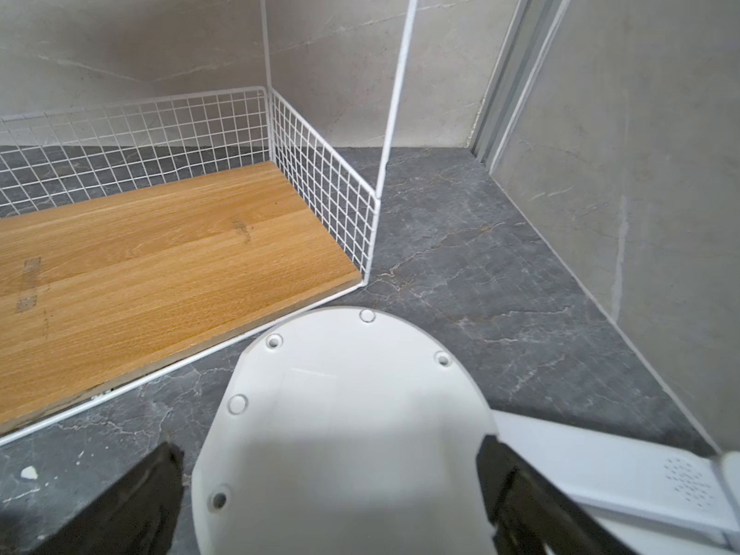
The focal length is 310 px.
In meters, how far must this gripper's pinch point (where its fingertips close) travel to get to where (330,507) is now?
0.03

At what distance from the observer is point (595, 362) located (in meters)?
0.24

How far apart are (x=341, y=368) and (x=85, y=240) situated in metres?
0.24

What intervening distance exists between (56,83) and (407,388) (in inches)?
18.26

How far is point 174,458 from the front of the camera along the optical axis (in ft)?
0.28

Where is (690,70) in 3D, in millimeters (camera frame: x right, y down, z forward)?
(249, -151, 273)

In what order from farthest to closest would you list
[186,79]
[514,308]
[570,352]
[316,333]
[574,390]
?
[186,79] > [514,308] > [570,352] > [574,390] > [316,333]

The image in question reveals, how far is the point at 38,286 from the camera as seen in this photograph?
193 millimetres

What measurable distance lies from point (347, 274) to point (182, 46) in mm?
303

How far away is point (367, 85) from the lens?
0.39 metres

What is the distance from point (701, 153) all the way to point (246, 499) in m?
0.38

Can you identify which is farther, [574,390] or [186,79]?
[186,79]

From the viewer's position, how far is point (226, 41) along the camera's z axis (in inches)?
12.66

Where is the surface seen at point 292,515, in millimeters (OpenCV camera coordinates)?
(-28, 79, 108)

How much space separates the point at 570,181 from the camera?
36.6 cm

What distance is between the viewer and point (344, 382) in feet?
0.46

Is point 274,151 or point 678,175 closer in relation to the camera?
point 678,175

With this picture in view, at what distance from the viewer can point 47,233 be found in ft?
0.74

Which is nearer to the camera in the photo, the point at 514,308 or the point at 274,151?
the point at 514,308

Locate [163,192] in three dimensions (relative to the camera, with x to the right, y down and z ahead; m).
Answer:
(-0.199, -0.076, 0.279)

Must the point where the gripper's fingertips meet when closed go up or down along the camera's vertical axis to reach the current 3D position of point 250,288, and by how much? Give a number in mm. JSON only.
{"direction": "up", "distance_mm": 43}

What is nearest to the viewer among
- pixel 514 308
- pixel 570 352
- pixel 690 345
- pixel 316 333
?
pixel 316 333

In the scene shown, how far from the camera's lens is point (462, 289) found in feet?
0.88

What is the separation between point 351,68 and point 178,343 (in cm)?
34.5

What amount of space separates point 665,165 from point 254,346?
0.36 metres

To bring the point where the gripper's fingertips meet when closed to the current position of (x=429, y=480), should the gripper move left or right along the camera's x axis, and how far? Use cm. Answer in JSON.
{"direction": "right", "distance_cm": 3.2}

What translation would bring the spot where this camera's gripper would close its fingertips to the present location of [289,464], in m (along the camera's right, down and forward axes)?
(-0.022, 0.017, 0.023)
